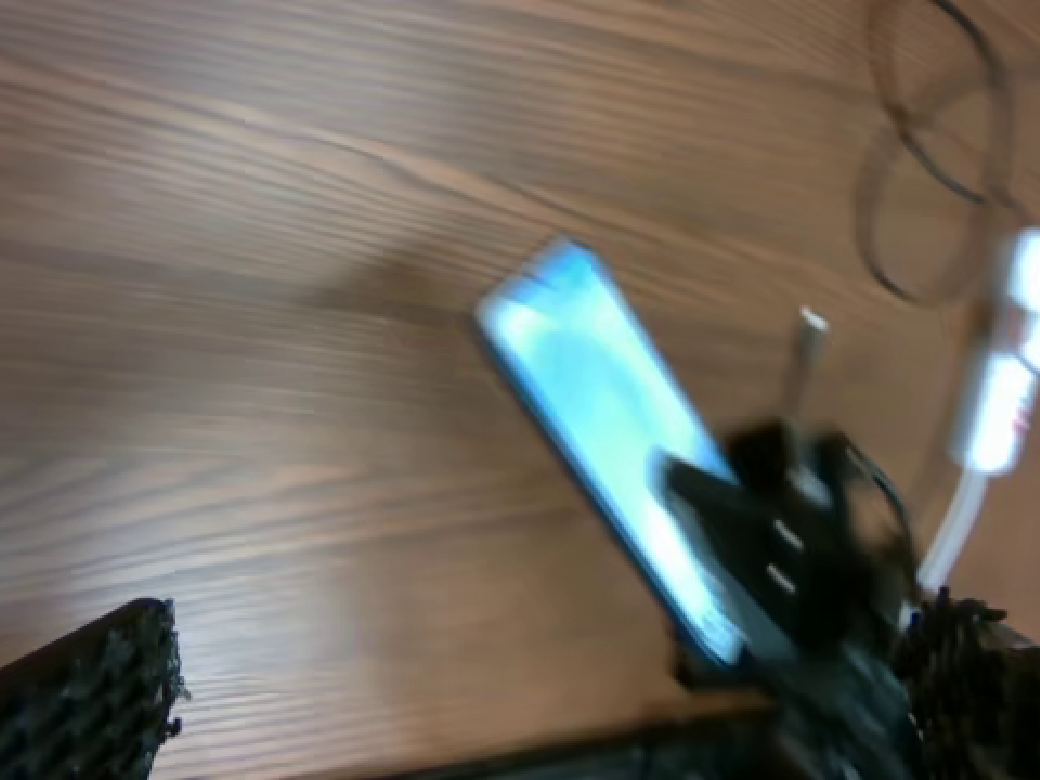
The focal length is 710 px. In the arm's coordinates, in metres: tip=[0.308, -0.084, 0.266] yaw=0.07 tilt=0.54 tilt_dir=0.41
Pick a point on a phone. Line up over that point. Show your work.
Phone: at (588, 371)
Where the gripper would land: (232, 315)
Offset right in the picture ~ 0.100 m
Offset up in the picture ~ -0.005 m
Picture right, in the arm's axes = (cos(yaw), sin(yaw)) = (cos(0.07), sin(0.07)) = (0.998, 0.070)
Picture up, in the arm's axes = (-sin(yaw), cos(yaw)) = (-0.070, 0.998)
Move = offset right * picture right + offset up * picture up = 0.100 * (0.998, 0.070) + (-0.005) * (-0.070, 0.998) = (0.100, 0.002) m
Target = tip + move = (0.308, -0.084) + (0.100, 0.002) = (0.408, -0.082) m
Distance to move = sqrt(0.100**2 + 0.002**2) = 0.100 m
Lined up before the move (within 0.02 m)? 0.100 >= 0.02, so no
